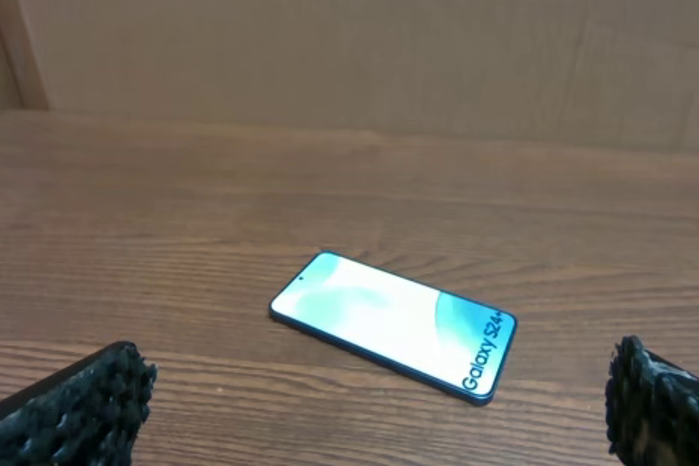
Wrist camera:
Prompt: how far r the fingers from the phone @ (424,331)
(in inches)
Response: approx 9.0 in

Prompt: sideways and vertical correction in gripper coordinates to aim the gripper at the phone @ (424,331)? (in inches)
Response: 1.0 in to the right, 5.7 in down

